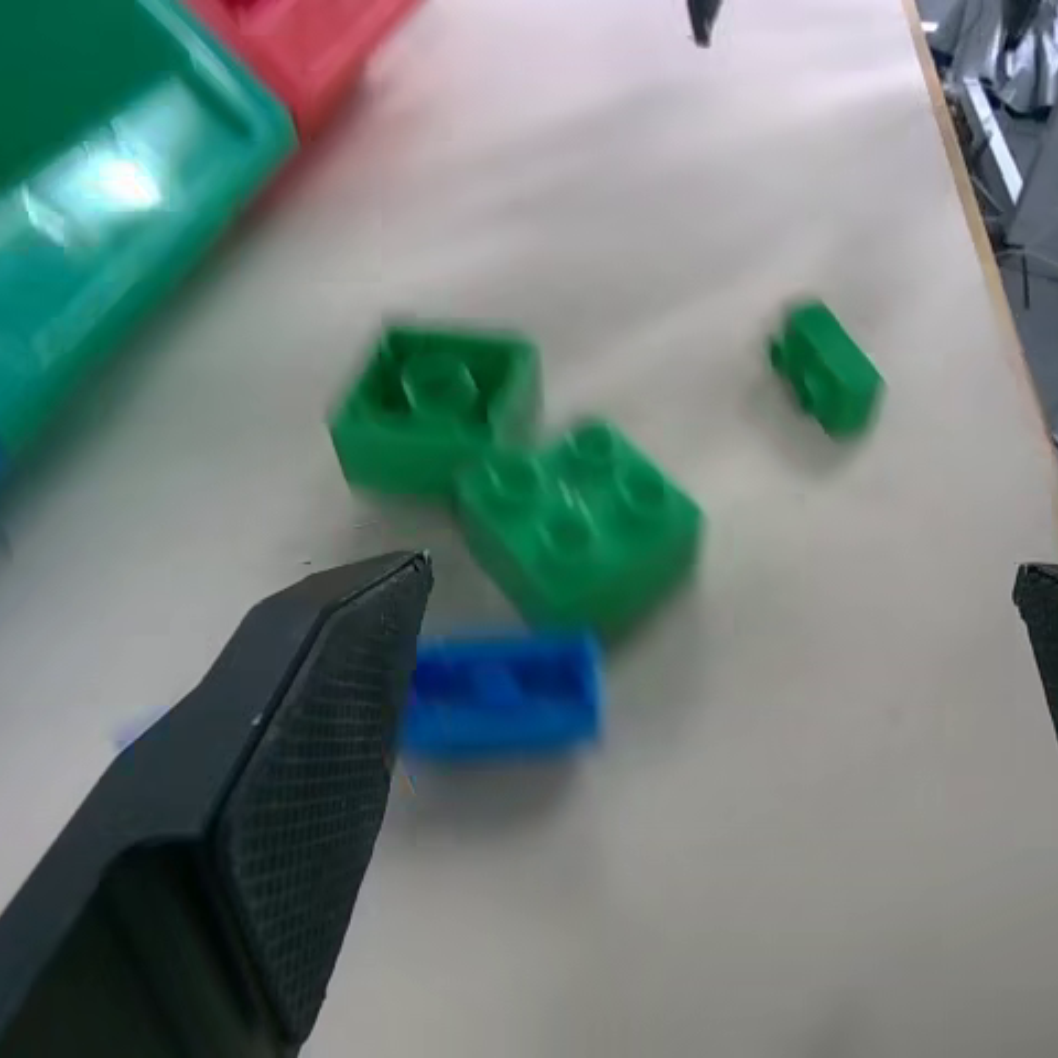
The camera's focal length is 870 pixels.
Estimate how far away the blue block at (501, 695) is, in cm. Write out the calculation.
Physical size: about 1.9 cm
Edges: (498, 634), (504, 755)
Size in pixels = sqrt((504 - 498)^2 + (755 - 634)^2) = 121 px
Distance from the camera = focal length * physical size / size in pixels = 870 * 1.9 / 121 = 13.7 cm
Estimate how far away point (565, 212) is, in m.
0.249
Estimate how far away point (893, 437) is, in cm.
18.5
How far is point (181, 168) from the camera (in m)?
0.192
